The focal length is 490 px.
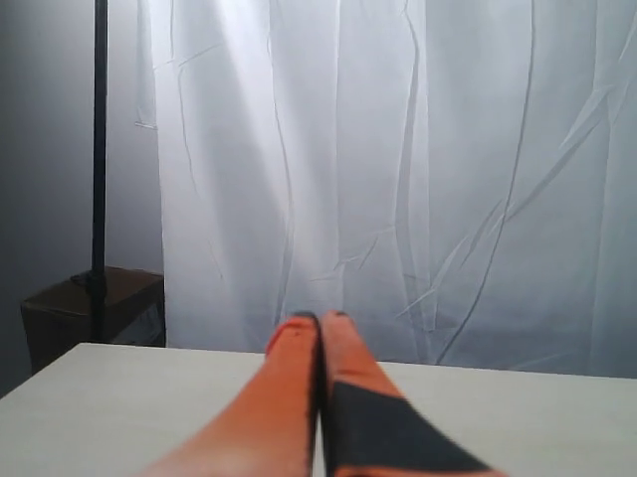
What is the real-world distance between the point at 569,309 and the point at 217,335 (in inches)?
23.28

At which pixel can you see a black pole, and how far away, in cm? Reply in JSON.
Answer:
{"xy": [101, 160], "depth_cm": 80.2}

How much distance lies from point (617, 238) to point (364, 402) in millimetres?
839

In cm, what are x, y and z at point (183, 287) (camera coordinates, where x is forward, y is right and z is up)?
(85.5, -23.2, -12.4)

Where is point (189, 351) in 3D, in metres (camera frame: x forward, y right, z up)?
(0.732, -0.189, -0.201)

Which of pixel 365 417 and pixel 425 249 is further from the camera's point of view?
pixel 425 249

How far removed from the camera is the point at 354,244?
0.83m

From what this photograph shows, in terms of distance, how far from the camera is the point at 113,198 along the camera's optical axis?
101.6 cm

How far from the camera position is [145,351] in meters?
0.73

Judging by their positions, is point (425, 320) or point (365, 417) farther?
point (425, 320)

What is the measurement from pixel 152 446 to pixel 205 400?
0.10m

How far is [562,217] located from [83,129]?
2.968ft

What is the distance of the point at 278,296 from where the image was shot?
85.3cm

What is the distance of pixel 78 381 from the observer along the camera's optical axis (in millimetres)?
641

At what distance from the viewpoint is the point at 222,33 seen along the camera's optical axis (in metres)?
0.79

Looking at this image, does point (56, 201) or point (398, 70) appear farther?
point (56, 201)

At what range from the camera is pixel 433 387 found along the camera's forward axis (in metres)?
0.64

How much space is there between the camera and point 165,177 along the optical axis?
0.83 metres

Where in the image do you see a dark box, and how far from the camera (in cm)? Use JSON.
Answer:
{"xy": [85, 313], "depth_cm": 86.5}
